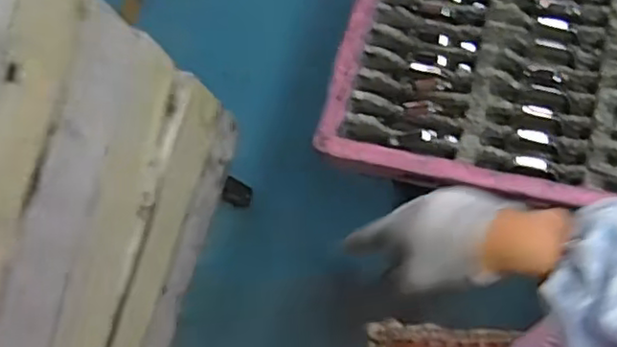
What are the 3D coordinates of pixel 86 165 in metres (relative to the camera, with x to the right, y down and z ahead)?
(-0.190, -0.009, 0.653)

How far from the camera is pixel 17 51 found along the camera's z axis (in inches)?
21.15

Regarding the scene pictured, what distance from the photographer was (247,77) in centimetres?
152.7

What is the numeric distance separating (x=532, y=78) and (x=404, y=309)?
648mm

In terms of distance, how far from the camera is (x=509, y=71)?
2.755 feet

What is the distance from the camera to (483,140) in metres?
0.82

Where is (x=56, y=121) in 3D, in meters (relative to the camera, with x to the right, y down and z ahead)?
(-0.197, -0.045, 0.595)

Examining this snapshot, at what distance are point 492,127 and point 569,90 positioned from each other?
0.415 ft

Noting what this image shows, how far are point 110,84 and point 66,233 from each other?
14.3 centimetres

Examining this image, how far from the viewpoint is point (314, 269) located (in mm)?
1380

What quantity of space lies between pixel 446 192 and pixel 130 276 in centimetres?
40.6

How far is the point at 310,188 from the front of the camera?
1.44 metres

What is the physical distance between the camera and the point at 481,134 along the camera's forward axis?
0.82m

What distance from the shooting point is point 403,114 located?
0.86 meters

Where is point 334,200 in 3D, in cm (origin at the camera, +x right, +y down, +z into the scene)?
(6.7, 5.7, 140.9)

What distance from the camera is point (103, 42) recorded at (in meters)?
0.66

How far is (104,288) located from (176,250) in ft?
0.45
